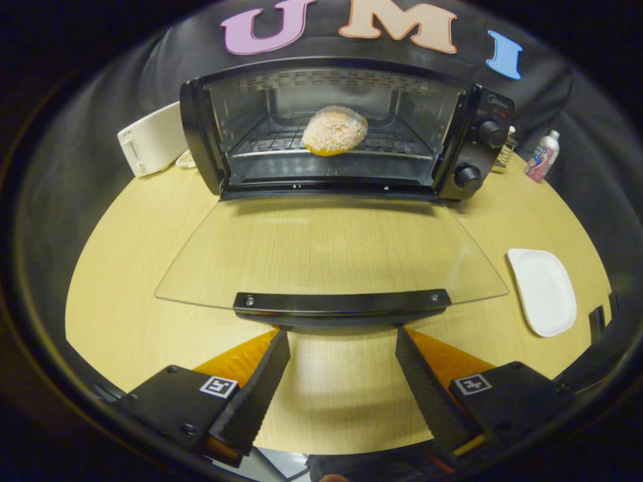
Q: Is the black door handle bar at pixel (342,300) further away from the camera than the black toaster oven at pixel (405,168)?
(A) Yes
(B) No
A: B
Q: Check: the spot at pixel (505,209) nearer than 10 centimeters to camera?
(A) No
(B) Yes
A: A
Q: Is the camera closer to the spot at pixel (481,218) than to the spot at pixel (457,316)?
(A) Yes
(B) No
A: B
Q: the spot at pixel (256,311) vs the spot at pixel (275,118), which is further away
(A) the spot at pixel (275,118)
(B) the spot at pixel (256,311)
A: A
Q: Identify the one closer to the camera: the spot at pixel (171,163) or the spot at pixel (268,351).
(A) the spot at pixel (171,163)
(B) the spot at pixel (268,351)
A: B
